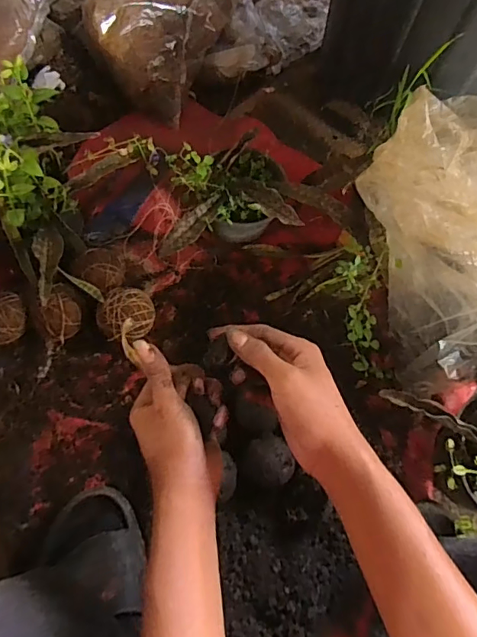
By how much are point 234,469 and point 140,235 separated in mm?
358

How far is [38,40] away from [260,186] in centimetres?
56.4

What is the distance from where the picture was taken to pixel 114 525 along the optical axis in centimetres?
58.7

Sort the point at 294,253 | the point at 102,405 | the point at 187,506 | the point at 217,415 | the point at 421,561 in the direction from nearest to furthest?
the point at 421,561
the point at 187,506
the point at 217,415
the point at 102,405
the point at 294,253

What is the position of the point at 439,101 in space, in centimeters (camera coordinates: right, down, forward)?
(26.2, -28.3, 58.6)

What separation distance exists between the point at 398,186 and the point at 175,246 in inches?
11.16

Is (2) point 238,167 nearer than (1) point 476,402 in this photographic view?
No

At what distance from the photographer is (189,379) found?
1.386 feet

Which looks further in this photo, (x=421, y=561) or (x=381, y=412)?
(x=381, y=412)

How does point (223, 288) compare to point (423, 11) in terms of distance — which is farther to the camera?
point (223, 288)

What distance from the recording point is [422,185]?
21.05 inches

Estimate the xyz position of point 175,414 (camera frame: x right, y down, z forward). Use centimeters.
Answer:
(-4.9, 6.9, 39.7)

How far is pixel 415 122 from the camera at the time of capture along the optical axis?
1.769 ft

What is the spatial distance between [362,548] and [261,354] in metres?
0.142

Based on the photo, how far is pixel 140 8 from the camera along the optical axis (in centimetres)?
71.9

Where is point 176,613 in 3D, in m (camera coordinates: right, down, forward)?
(-0.040, 0.184, 0.358)

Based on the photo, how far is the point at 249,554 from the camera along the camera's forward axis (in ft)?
2.040

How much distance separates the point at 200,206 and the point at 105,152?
0.156 m

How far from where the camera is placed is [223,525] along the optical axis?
621 mm

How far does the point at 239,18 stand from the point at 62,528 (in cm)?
87.7

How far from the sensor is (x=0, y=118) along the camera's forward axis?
0.559m

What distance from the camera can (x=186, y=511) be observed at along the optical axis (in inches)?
15.13

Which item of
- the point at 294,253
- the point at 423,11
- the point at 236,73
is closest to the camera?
the point at 423,11
